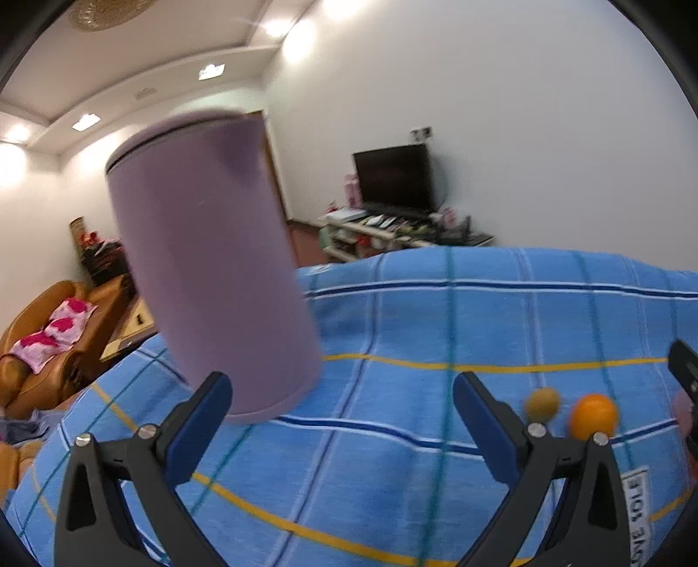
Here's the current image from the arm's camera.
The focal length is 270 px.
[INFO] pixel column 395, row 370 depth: 21.7 centimeters
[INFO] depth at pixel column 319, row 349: 25.1 centimeters
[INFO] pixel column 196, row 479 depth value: 14.6 centimeters
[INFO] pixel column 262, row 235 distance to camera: 16.7 centimeters
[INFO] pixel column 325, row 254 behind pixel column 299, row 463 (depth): 251.6 centimeters
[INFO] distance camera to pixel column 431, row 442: 15.0 centimeters
